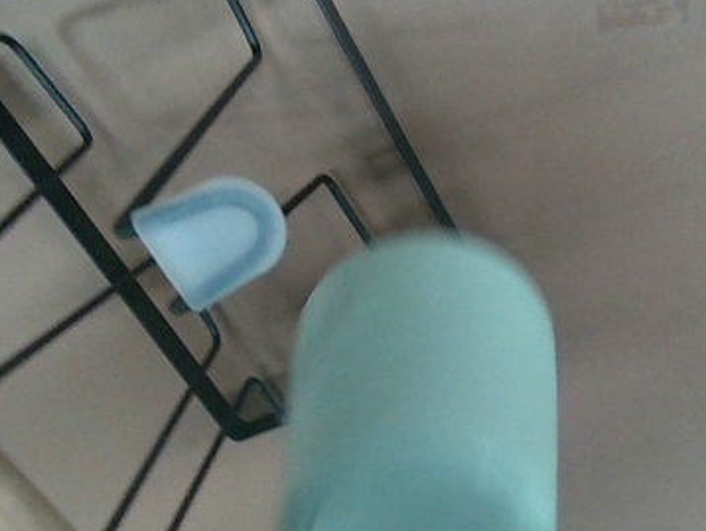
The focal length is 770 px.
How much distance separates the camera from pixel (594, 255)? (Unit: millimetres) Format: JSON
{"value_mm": 290}

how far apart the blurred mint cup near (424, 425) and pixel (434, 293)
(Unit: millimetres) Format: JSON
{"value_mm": 43}

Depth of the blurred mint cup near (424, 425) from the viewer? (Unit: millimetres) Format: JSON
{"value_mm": 162}

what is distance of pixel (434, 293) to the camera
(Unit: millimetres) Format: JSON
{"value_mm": 196}

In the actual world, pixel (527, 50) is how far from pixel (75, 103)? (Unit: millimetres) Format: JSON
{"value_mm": 165}

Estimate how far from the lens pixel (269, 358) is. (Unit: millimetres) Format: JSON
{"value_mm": 331}

